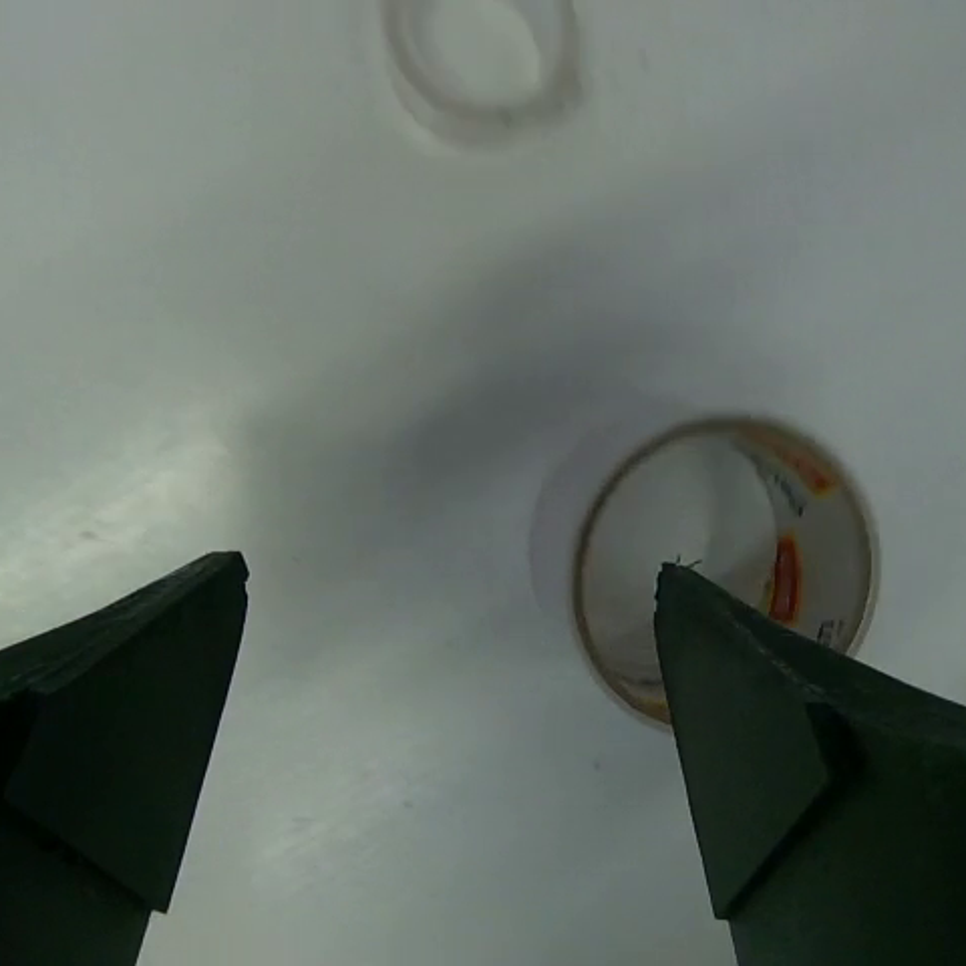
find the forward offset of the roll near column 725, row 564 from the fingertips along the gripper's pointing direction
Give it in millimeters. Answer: It's 61 mm.
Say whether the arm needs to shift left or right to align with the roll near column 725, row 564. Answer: Right, I think.
